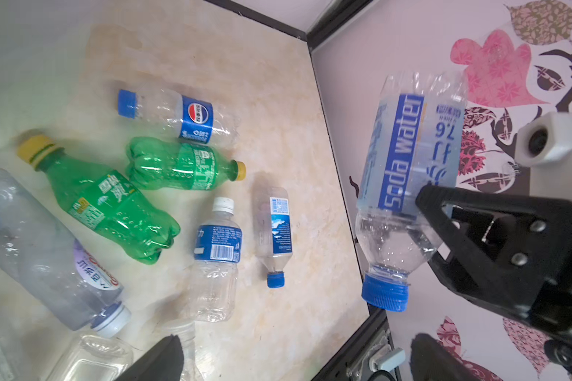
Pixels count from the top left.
Input: Should the hand be moved left or right to match up with the Pepsi bottle located at (185, 117)?
[A] left
[B] right
Output: A
Input: Along the approach direction, how far must the gripper still advance to reach the Pepsi bottle located at (185, 117)?
[A] 15.6 centimetres
[B] 29.0 centimetres
Output: B
Input: Looking through the gripper camera, what's the vertical distance between the gripper's aim line and the Pepsi bottle located at (185, 117)?
[A] up 4.4 centimetres
[B] down 4.4 centimetres
Output: A
